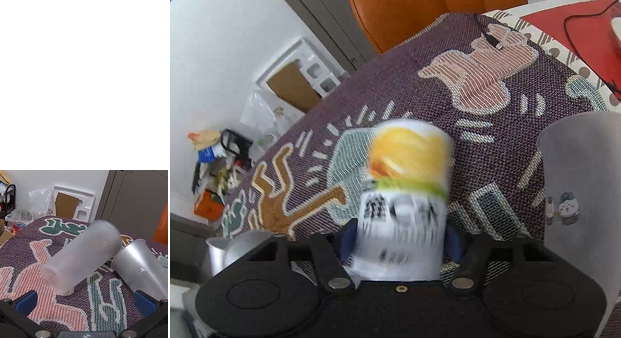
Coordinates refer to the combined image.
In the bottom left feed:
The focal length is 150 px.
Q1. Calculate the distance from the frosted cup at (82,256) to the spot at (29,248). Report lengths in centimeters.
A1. The distance is about 11.9 centimeters.

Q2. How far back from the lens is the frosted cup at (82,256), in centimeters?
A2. Roughly 23.5 centimeters from the viewpoint.

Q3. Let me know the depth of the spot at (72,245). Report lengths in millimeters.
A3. Close to 236 millimeters.

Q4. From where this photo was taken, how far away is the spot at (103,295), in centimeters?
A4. It's 23.6 centimeters away.

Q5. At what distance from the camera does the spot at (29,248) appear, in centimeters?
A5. Looks like 28.5 centimeters.

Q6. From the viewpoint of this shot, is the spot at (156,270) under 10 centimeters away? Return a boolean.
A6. false

